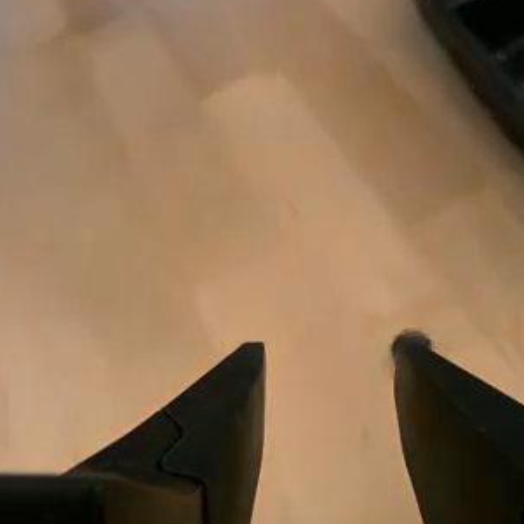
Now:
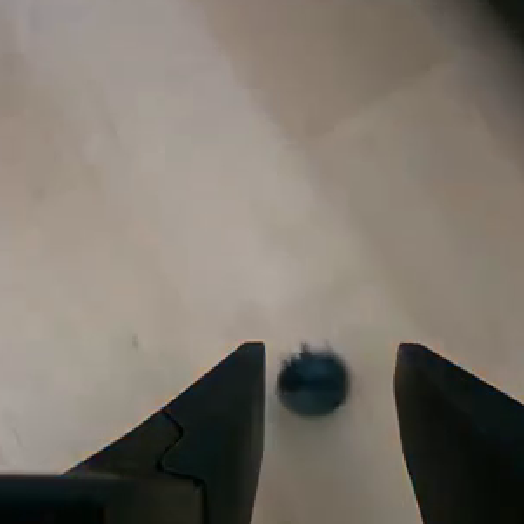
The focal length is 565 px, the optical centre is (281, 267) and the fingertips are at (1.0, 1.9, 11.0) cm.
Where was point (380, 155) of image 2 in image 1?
[454, 233]
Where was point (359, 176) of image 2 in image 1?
[441, 245]
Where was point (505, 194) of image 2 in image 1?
out of view
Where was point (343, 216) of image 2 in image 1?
[431, 267]
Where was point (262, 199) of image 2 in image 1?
[382, 256]
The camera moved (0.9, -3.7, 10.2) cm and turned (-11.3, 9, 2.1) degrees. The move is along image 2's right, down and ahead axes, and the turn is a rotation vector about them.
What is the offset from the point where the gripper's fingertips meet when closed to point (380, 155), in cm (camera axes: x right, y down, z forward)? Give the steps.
Same point in image 1: (454, 233)
Lens distortion: small
With the camera's turn undone = (454, 233) rotated by (11.3, -9, -2.1) degrees = (361, 117)
Disparity in y = 117 - 155 = -38 px
Pixels from centre = 117 - 267 = -150 px
Depth = (focal length * move down - pixels from centre * move ahead) / disparity = (565 * (-3.7) - (-150) * 10.2) / (-38) = (-2090.5 - (-1530)) / (-38) = -560.5 / (-38) = 14.8 cm
Right of the camera = (x - centre x) * depth / focal length = (380 - 281) * 14.8 / 565 = 2.6 cm
Down from the camera = (y - centre y) * depth / focal length = (155 - 267) * 14.8 / 565 = -2.9 cm
From the fingertips = (right, down, depth) - fingertips = (2.6, -2.9, 14.8) - (1.0, 1.9, 11.0) = (1.6, -4.8, 3.8) cm
Would the fingertips close on that exact spot? no
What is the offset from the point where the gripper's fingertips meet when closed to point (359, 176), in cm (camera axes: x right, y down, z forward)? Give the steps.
Same point in image 1: (441, 245)
Lens distortion: small
With the camera's turn undone = (441, 245) rotated by (11.3, -9, -2.1) degrees = (348, 129)
Disparity in y = 129 - 176 = -47 px
Pixels from centre = 129 - 267 = -138 px
Depth = (focal length * move down - pixels from centre * move ahead) / disparity = (565 * (-3.7) - (-138) * 10.2) / (-47) = (-2090.5 - (-1407.6)) / (-47) = -682.9 / (-47) = 14.5 cm
Right of the camera = (x - centre x) * depth / focal length = (359 - 281) * 14.5 / 565 = 2.0 cm
Down from the camera = (y - centre y) * depth / focal length = (176 - 267) * 14.5 / 565 = -2.3 cm
From the fingertips = (right, down, depth) - fingertips = (2.0, -2.3, 14.5) - (1.0, 1.9, 11.0) = (1.0, -4.2, 3.5) cm
Would the fingertips close on that exact spot? no
